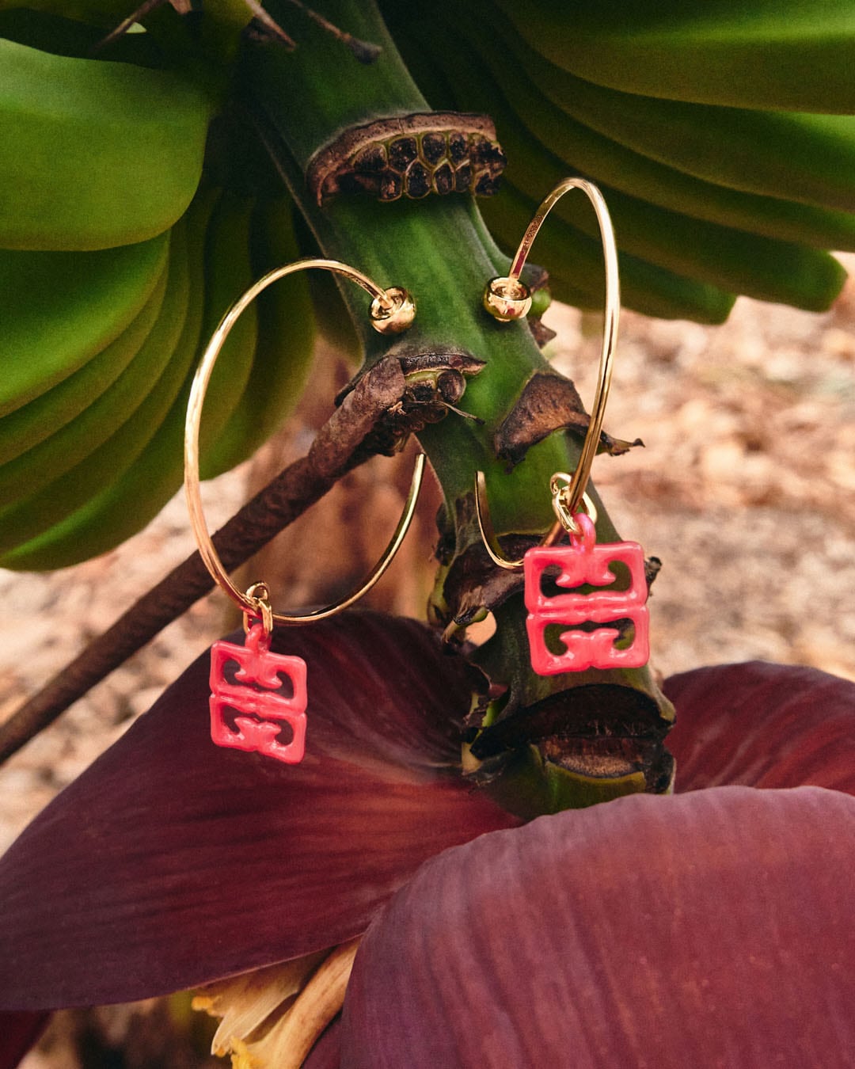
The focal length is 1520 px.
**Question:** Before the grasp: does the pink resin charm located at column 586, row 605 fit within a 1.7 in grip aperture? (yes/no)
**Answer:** yes

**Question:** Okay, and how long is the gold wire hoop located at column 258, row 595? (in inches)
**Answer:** 2.4 in

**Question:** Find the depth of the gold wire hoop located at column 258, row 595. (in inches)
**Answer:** 10.6 in

